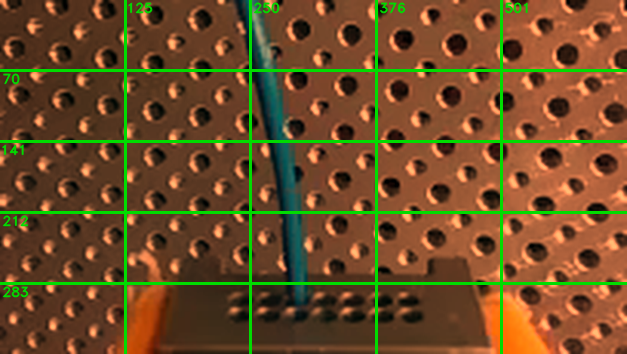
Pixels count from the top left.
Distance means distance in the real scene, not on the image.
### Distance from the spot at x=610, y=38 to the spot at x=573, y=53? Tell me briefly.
1.4 cm

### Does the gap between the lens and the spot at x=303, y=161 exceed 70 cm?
no

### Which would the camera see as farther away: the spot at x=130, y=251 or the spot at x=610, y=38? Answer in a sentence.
The spot at x=130, y=251 lies farther out.

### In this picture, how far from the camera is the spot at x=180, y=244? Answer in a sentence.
It's about 40.3 cm away.

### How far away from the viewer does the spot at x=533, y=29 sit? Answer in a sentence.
The spot at x=533, y=29 sits about 33.9 cm away.

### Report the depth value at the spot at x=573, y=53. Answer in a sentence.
It's roughly 34.2 cm from the lens.

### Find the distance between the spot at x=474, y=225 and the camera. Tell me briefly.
Depth: 37.1 cm.

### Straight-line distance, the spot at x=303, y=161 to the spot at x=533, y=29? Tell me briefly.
Straight line: 10.4 cm.

